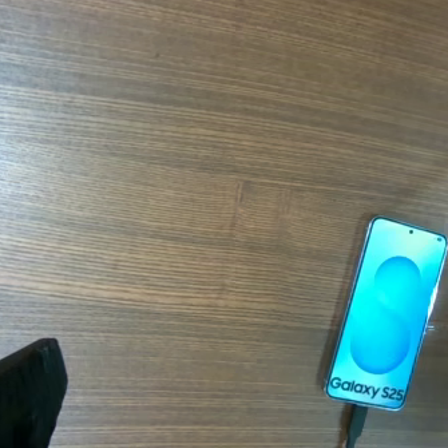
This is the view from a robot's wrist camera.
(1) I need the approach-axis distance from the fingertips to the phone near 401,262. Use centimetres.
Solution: 21.7 cm
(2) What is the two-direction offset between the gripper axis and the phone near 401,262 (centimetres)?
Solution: 9.7 cm to the right, 11.6 cm down
